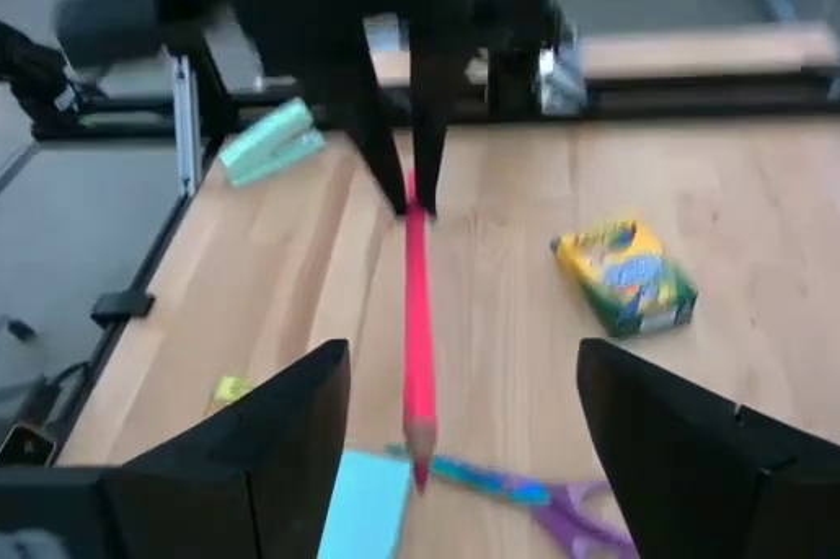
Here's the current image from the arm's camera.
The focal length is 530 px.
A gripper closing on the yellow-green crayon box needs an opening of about 7 cm.
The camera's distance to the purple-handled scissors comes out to 35 cm.
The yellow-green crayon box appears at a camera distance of 41 cm.
